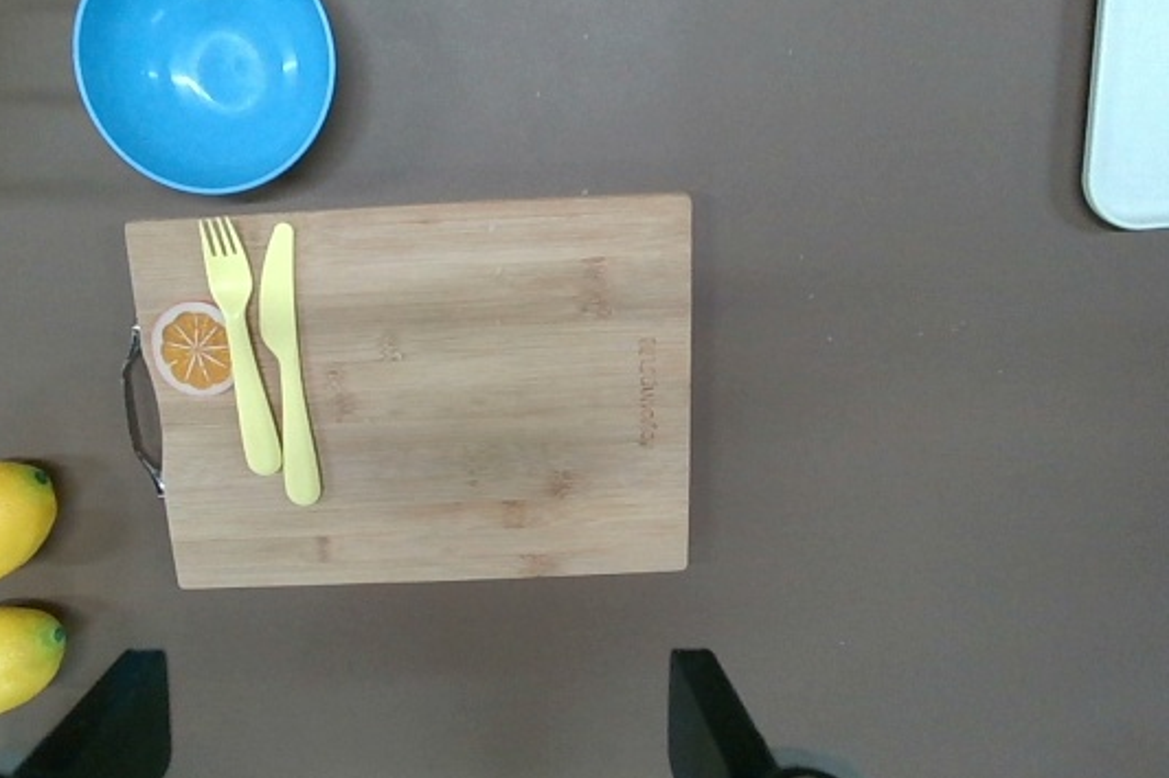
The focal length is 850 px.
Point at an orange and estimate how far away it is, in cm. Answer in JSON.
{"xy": [191, 358], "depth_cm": 50.9}
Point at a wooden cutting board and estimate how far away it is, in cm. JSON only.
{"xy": [498, 347], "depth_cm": 50.8}
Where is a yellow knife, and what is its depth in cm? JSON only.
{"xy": [279, 266], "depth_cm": 49.7}
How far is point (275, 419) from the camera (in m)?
0.518
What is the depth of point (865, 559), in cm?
55.1
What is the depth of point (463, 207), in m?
0.491
